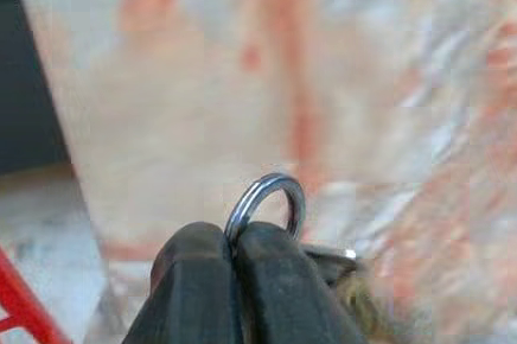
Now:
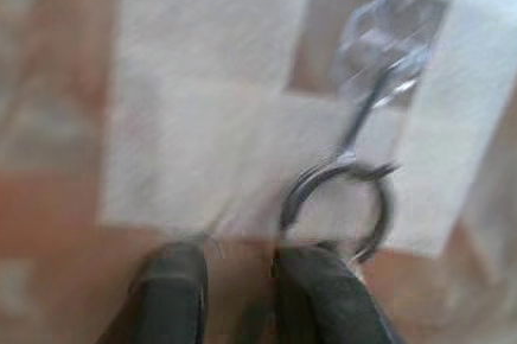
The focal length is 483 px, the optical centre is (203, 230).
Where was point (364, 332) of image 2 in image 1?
on the gripper
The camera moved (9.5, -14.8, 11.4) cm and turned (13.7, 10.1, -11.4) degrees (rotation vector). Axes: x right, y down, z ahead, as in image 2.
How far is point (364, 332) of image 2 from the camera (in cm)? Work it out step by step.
In image 1: it moves with the camera, so can't triangulate
Depth by eye: about 6.4 cm
